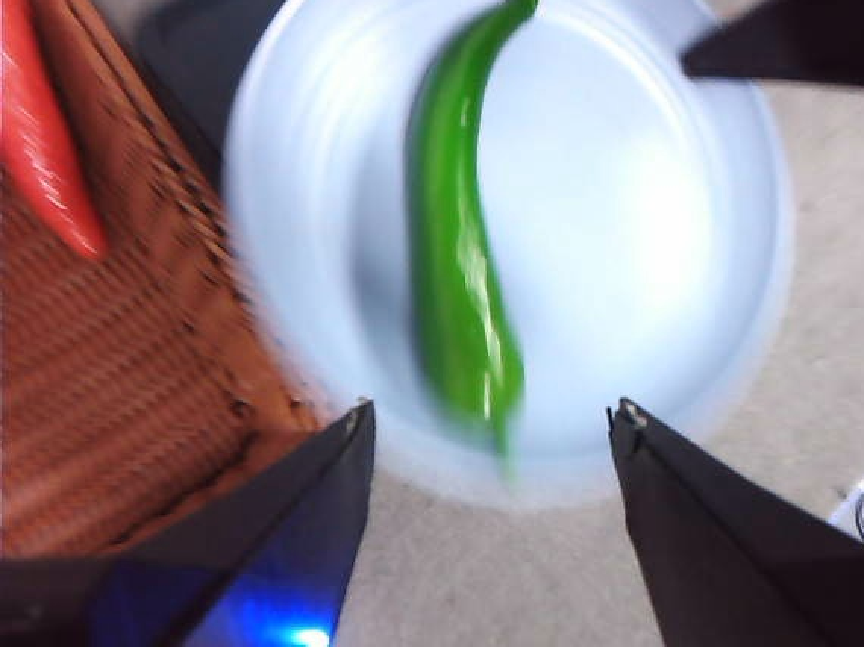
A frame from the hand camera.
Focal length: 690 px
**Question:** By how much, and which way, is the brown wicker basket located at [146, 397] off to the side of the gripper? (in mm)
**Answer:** 154 mm to the left.

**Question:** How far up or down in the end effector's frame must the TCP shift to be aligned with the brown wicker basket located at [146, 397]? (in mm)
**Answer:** 82 mm down.

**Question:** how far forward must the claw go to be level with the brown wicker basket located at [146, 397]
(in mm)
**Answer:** 153 mm.

